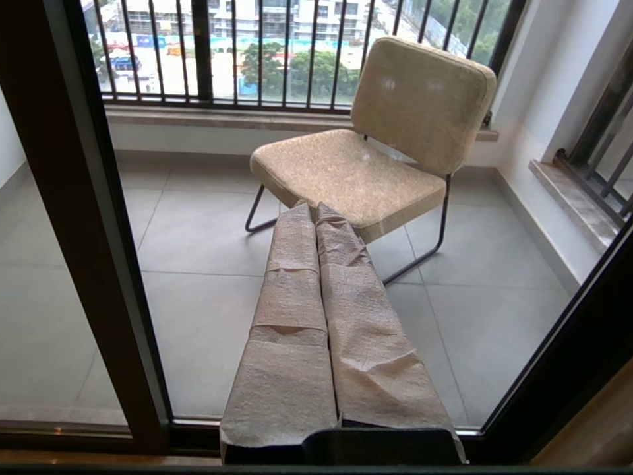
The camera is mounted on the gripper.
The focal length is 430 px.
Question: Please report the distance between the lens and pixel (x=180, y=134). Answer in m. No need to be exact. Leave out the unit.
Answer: 2.2

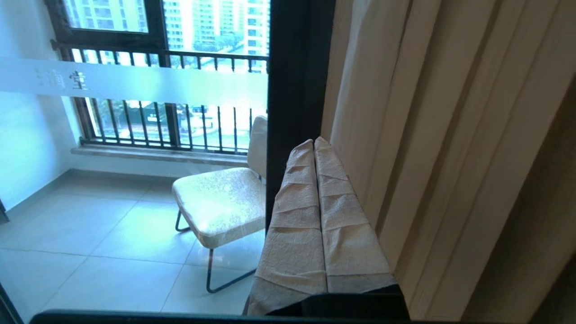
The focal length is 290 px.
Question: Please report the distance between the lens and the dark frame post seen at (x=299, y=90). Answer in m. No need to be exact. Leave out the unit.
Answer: 0.6

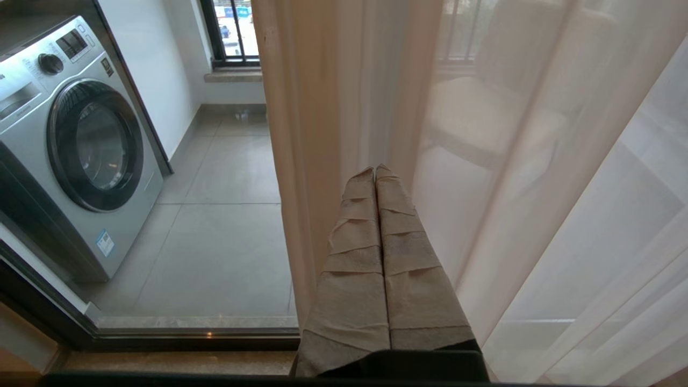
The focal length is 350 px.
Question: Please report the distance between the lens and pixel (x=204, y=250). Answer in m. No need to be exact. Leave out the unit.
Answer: 1.5

